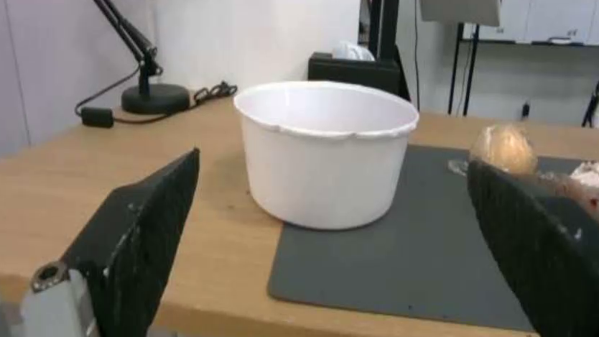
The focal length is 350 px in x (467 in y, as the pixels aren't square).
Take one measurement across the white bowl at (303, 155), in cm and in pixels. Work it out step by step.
Physical size ≈ 18.4 cm
Edges: (245, 155), (404, 155)
Size in pixels = 404 − 245 = 159 px
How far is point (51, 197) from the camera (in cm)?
45.2
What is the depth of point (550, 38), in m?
2.56
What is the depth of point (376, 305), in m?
0.32
